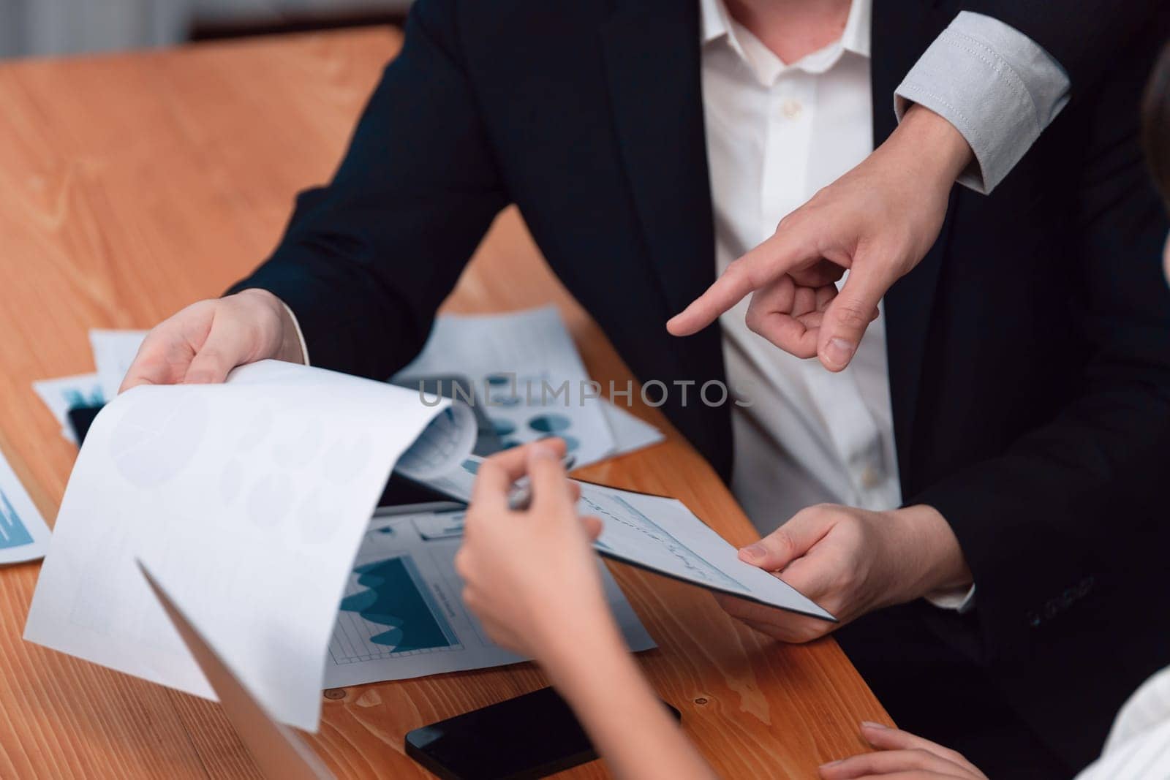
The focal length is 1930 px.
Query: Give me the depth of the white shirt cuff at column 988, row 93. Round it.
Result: 1.3 meters
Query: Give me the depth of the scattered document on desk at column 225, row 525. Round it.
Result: 1.1 meters
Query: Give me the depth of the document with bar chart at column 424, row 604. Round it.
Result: 1.2 meters
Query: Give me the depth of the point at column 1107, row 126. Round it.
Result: 1.4 meters
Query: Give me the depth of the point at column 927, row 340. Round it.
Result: 1.4 meters
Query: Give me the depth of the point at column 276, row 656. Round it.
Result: 1.1 meters
